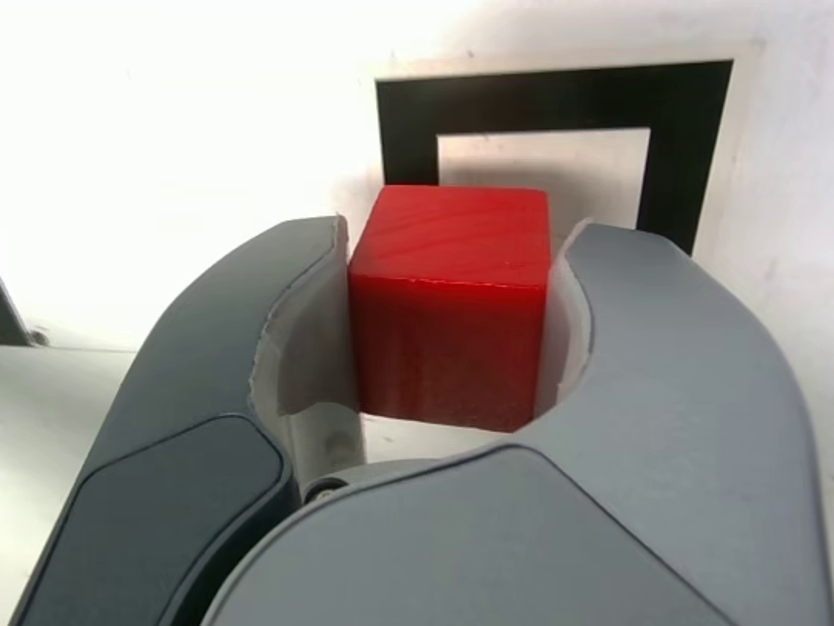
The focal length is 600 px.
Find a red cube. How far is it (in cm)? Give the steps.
Position in the image: (461, 233)
Edges: (432, 421), (458, 186)
Apparent span = sqrt((458 - 432)^2 + (421 - 186)^2) = 236 px
Actual span ≈ 5.6 cm
Distance from the camera = focal length * actual span / apparent span = 600 * 5.6 / 236 = 14.2 cm
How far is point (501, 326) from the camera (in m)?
0.116
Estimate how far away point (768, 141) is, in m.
0.169
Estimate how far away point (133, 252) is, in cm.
23.4
